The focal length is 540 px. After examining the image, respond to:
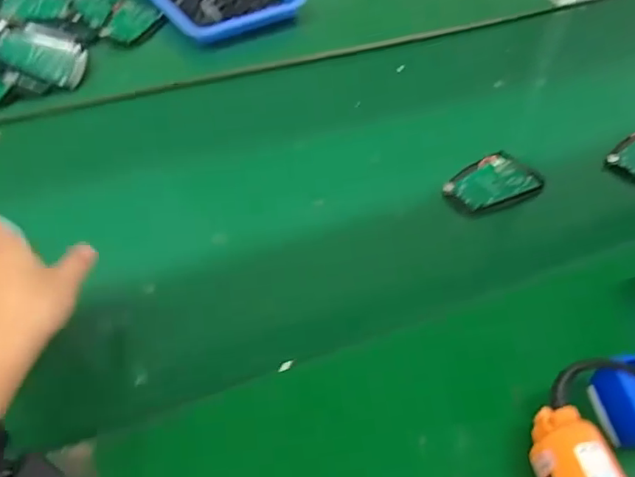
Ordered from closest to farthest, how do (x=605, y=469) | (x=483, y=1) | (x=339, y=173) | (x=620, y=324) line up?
(x=605, y=469), (x=620, y=324), (x=339, y=173), (x=483, y=1)

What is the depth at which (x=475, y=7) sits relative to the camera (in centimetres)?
100.8

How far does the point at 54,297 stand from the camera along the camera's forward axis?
12.66 inches

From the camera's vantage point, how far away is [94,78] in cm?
65.0

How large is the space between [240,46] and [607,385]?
1.919 feet

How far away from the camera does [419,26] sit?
3.457ft

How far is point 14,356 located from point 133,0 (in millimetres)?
628

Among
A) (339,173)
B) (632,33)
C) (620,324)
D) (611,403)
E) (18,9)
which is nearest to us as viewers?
(611,403)

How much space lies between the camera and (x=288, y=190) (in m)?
0.57

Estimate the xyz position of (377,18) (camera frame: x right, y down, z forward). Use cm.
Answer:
(11.9, -43.4, 105.4)

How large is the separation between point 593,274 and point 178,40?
56.3 centimetres

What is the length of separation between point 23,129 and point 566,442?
602 millimetres

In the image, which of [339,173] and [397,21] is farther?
[397,21]

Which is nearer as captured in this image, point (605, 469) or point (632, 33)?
point (605, 469)

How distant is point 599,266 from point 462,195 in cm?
13.5

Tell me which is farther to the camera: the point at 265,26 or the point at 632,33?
the point at 632,33

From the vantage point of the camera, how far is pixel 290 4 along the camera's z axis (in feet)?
2.42

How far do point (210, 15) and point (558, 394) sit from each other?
2.021 ft

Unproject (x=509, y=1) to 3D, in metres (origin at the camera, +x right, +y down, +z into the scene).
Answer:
(0.352, -0.435, 0.983)

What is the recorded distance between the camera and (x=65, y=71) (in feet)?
2.05

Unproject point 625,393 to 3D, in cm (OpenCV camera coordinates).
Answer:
(19.4, 9.8, 33.7)

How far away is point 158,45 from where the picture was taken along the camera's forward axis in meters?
0.70

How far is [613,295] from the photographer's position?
18.04 inches
